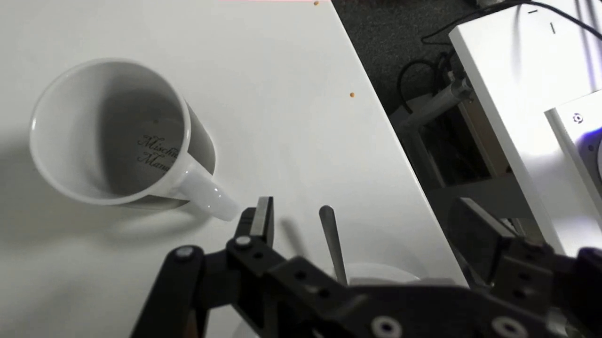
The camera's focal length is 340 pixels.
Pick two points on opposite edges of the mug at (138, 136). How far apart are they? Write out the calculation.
True size ≈ 8.2 cm
Edges: (130, 205), (147, 67)
Apparent size = √((147 − 130)² + (205 − 67)²) = 139 px
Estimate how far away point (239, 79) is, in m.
0.313
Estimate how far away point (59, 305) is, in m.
0.268
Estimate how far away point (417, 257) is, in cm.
29.9
